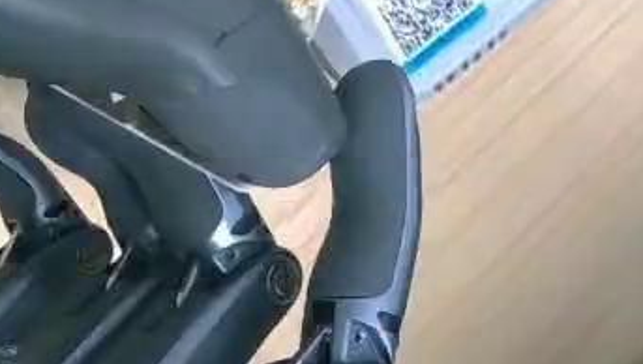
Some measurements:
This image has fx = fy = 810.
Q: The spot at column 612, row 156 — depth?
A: 0.270 m
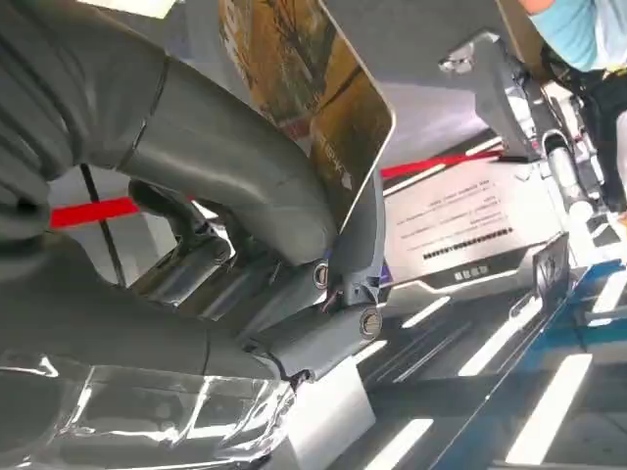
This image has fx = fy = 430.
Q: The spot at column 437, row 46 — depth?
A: 2.977 m
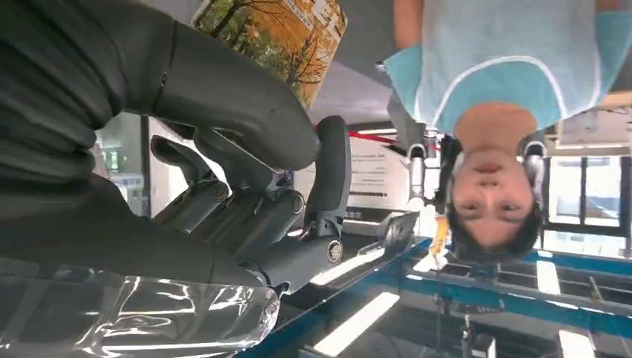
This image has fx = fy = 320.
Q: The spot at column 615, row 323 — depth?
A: 3.334 m
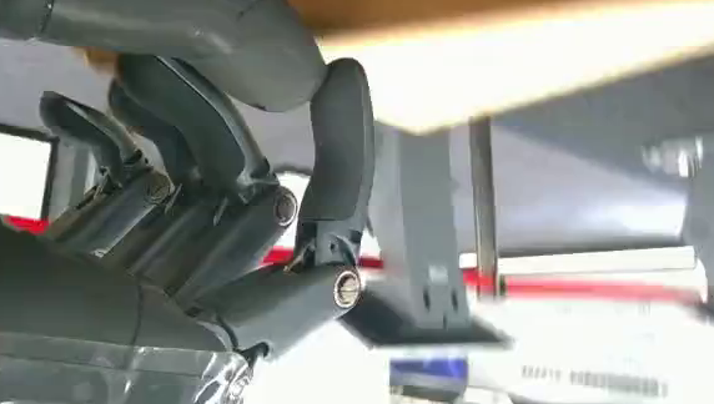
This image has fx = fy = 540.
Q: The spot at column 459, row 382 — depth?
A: 8.431 m
